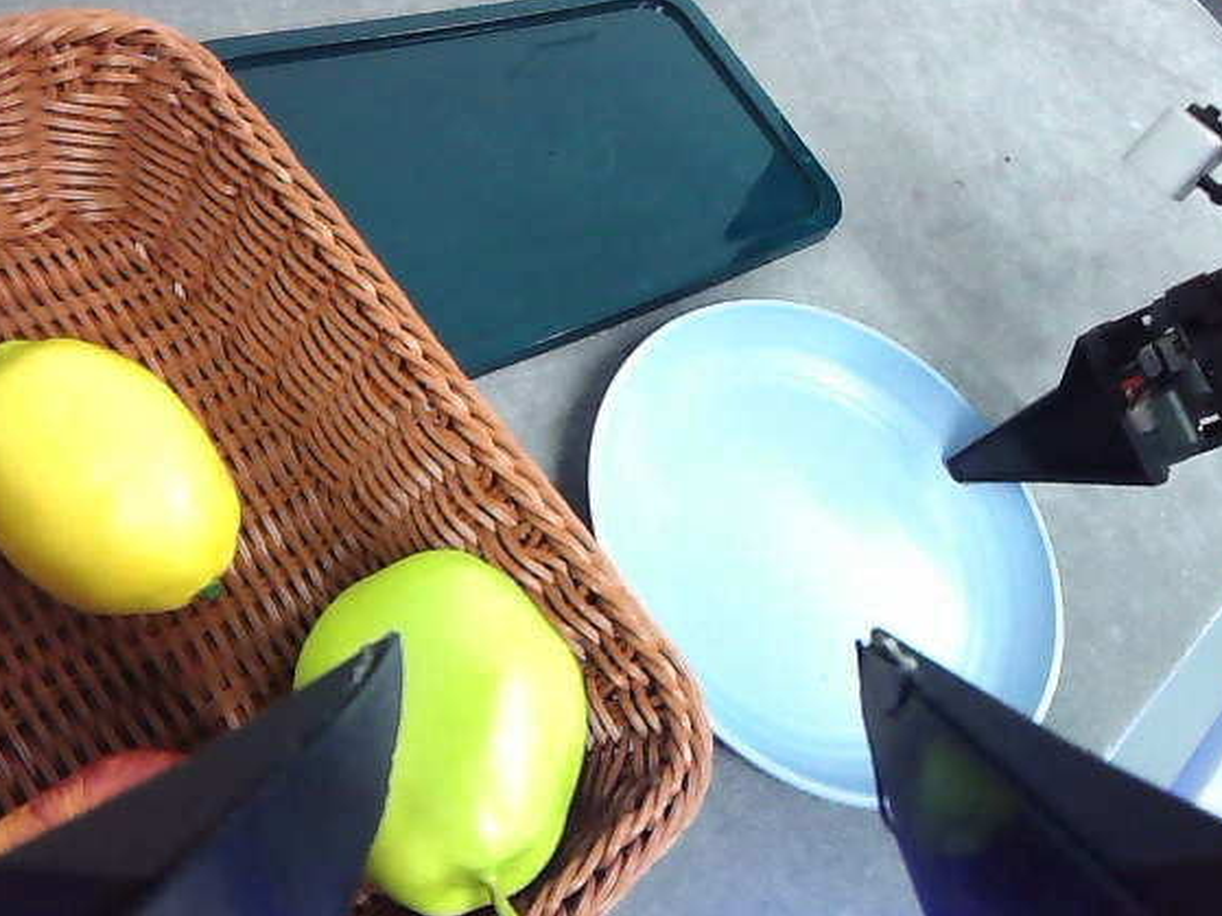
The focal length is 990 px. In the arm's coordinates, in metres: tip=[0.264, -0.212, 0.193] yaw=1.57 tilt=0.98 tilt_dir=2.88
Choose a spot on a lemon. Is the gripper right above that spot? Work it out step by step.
Lemon: pixel (97, 475)
Where the gripper would land: (402, 897)
Offset right in the image ≈ -0.092 m
Offset up in the image ≈ 0.077 m
Image right, in the arm's axes = (cos(yaw), sin(yaw)) = (cos(1.57), sin(1.57)) = (0.001, 1.000)
Image up, in the arm's axes = (-sin(yaw), cos(yaw)) = (-1.000, 0.001)
Move = offset right × image right + offset up × image up = -0.092 × (0.001, 1.000) + 0.077 × (-1.000, 0.001) = (-0.077, -0.092) m
Target = tip + move = (0.264, -0.212) + (-0.077, -0.092) = (0.187, -0.304) m
Distance to move = √((-0.077)² + (-0.092)²) = 0.120 m
Lined up (within 0.02 m)? 0.120 ≥ 0.02, so no
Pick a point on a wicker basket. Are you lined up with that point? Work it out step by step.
Wicker basket: pixel (337, 357)
Where the gripper would land: (402, 897)
Offset right in the image ≈ -0.045 m
Offset up in the image ≈ 0.141 m
Image right, in the arm's axes = (cos(yaw), sin(yaw)) = (cos(1.57), sin(1.57)) = (0.001, 1.000)
Image up, in the arm's axes = (-sin(yaw), cos(yaw)) = (-1.000, 0.001)
Move = offset right × image right + offset up × image up = -0.045 × (0.001, 1.000) + 0.141 × (-1.000, 0.001) = (-0.141, -0.045) m
Target = tip + move = (0.264, -0.212) + (-0.141, -0.045) = (0.123, -0.257) m
Distance to move = √((-0.141)² + (-0.045)²) = 0.148 m
Lined up (within 0.02 m)? 0.148 ≥ 0.02, so no
